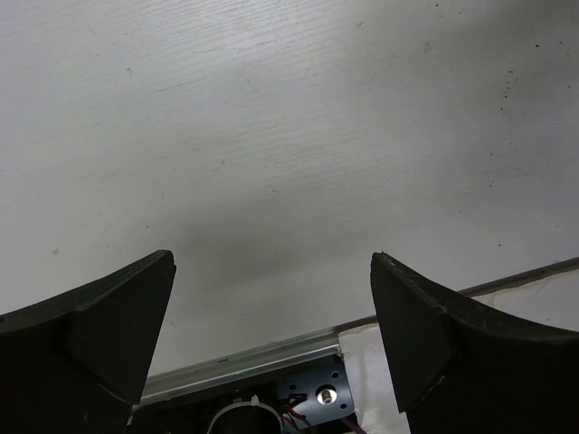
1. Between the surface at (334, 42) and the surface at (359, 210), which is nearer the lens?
surface at (334, 42)
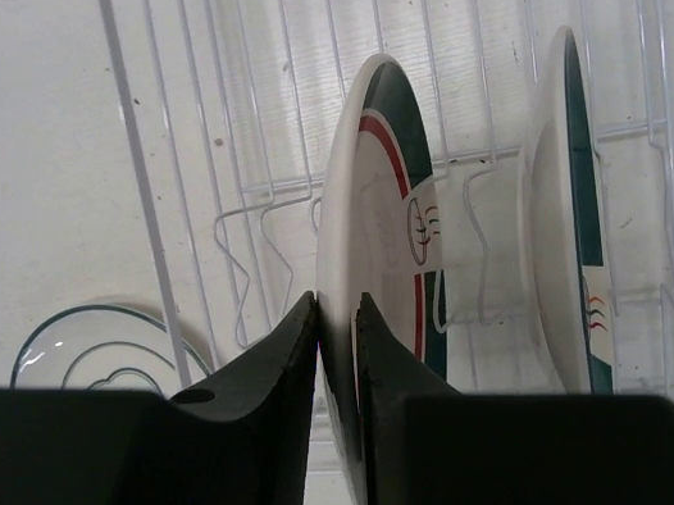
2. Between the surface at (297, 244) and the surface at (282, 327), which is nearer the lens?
surface at (282, 327)
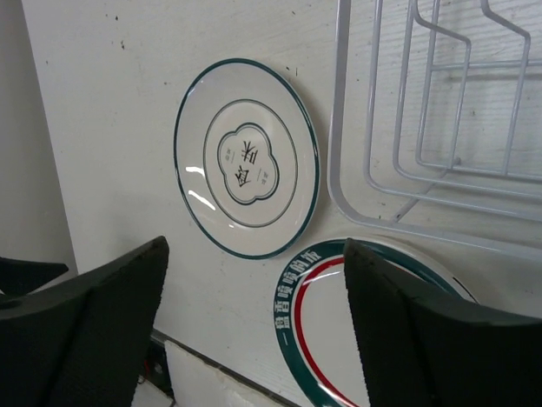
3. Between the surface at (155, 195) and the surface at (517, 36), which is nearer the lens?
surface at (517, 36)
